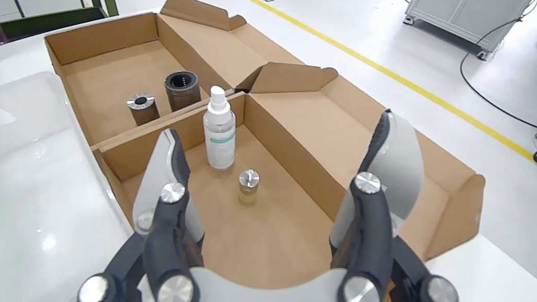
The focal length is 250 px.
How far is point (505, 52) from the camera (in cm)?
261.0
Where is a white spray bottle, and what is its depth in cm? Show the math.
Location: (220, 136)
Edge pixels: (203, 128), (235, 128)
Size in pixels = 235 - 203 = 32 px
True size: about 3.9 cm
Depth = focal length * true size / size in pixels = 250 * 3.9 / 32 = 30.5 cm
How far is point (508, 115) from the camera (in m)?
1.719
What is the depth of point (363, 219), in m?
0.077
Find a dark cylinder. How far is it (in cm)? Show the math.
Location: (183, 91)
Edge pixels: (167, 93), (199, 85)
Size in pixels = sqrt((199 - 167)^2 + (93 - 85)^2) = 33 px
True size: about 5.0 cm
Depth = focal length * true size / size in pixels = 250 * 5.0 / 33 = 37.9 cm
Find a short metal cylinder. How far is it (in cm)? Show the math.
Location: (142, 108)
Edge pixels: (131, 113), (156, 103)
Size in pixels = sqrt((156 - 131)^2 + (113 - 103)^2) = 27 px
True size: about 3.8 cm
Depth = focal length * true size / size in pixels = 250 * 3.8 / 27 = 35.2 cm
